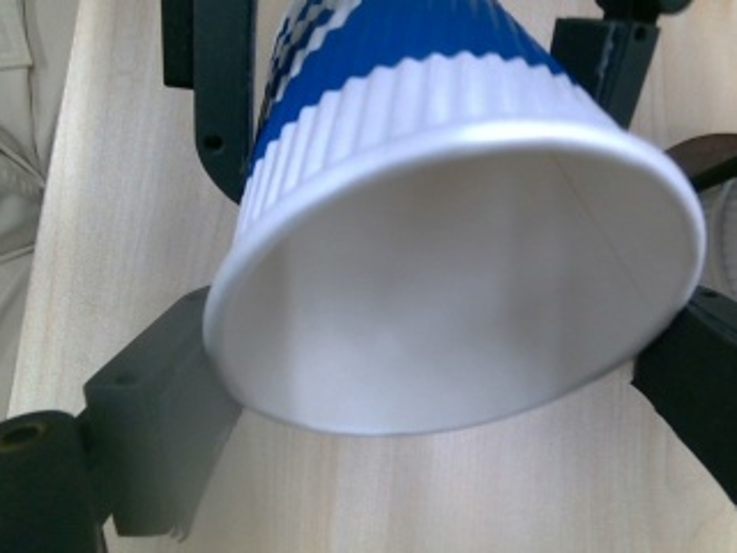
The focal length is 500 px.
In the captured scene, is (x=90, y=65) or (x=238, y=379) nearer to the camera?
(x=238, y=379)

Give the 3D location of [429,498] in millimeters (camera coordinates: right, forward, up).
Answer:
(21, 173, -78)

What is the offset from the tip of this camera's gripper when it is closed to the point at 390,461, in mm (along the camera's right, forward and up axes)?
(-8, 62, -58)

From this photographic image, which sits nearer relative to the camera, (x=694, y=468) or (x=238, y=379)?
(x=238, y=379)

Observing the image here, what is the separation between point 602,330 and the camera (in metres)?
0.08

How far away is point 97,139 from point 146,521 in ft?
0.50

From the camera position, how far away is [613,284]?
77 millimetres

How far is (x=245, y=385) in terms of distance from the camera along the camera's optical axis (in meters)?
0.08

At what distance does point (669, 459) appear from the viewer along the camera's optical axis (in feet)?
0.59

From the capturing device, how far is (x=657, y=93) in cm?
19.7

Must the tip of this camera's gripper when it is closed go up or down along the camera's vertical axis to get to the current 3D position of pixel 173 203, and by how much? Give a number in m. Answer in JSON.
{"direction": "up", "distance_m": 0.032}

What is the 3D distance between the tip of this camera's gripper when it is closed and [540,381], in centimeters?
3.0

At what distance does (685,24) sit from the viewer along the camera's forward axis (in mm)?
201

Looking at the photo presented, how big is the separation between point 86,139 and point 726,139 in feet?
0.78

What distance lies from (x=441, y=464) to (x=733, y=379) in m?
0.12

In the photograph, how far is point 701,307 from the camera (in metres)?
0.07

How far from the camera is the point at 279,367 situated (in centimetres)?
8.0

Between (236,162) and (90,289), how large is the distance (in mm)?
114

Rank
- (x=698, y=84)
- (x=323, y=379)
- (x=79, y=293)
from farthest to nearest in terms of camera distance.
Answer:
(x=698, y=84) → (x=79, y=293) → (x=323, y=379)

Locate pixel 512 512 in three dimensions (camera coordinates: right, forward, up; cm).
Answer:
(5.1, 17.5, -8.4)

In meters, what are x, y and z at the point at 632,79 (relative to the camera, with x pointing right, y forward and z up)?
(0.055, 0.100, 0.041)

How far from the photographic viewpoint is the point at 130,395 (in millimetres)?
60

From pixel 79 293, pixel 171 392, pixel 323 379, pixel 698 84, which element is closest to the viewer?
pixel 171 392

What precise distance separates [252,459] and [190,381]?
11.5 centimetres

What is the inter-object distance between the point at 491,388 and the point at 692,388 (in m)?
0.03

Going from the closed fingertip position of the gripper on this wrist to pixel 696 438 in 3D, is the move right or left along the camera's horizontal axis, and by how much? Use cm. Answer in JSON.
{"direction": "right", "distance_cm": 3.5}

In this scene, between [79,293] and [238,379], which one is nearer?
[238,379]
